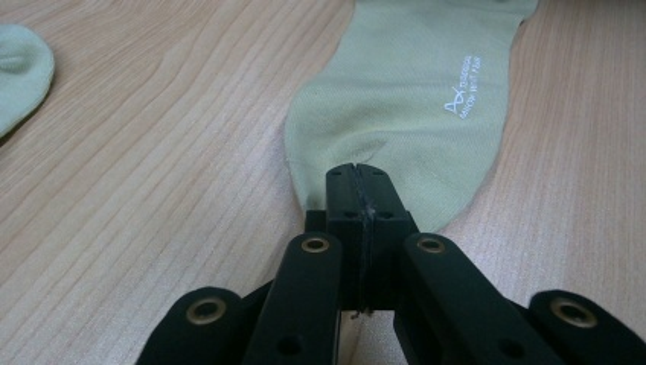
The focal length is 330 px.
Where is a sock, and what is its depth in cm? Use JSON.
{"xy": [399, 110], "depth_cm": 12.2}
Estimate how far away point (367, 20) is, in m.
0.17
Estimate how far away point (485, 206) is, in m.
0.12
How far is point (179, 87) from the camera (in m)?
0.14
